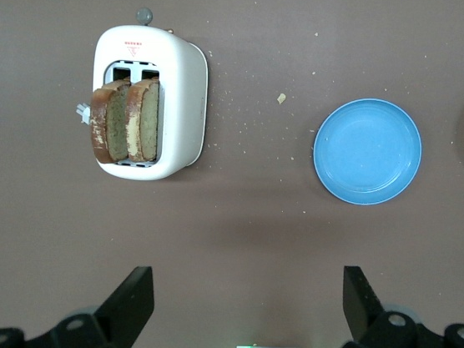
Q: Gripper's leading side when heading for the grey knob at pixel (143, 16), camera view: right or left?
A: left
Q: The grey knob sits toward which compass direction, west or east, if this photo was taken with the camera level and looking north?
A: west
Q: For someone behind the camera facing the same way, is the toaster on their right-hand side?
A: no
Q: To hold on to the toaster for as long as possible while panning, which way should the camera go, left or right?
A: left
